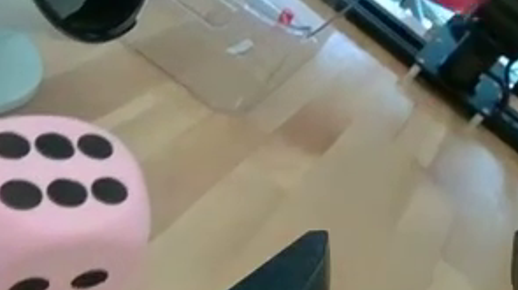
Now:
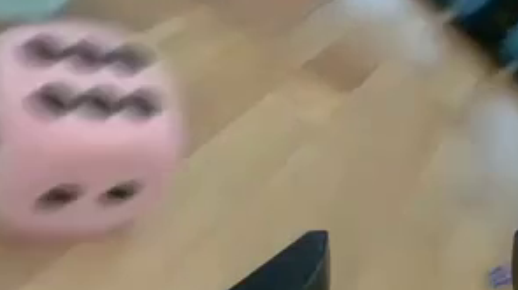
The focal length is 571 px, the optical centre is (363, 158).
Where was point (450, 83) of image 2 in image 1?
[420, 137]
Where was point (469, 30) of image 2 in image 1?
[434, 85]
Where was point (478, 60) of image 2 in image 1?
[445, 113]
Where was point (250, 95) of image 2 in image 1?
[221, 166]
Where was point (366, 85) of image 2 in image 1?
[337, 146]
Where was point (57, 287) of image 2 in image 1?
out of view
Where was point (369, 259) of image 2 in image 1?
out of view
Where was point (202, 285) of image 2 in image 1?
out of view
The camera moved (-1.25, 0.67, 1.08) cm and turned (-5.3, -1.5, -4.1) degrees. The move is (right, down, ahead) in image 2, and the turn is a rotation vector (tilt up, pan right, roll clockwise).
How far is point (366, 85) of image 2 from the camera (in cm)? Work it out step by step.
In image 1: (337, 146)
Lens distortion: small
With the camera's turn undone = (337, 146) rotated by (5.3, 1.5, 4.1) degrees = (355, 92)
Parallax in x = 355 − 366 = -11 px
Pixels from centre = 355 − 363 = -8 px
Depth = (focal length × move right − pixels from centre × move ahead) / parallax = (571 × (-1.25) − (-8) × 1.08) / (-11) = (-713.75 − (-8.64)) / (-11) = -705.11 / (-11) = 64.1 cm
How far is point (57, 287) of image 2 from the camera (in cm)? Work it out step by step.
In image 1: out of view, so can't triangulate
Depth by eye ≈ 30.6 cm
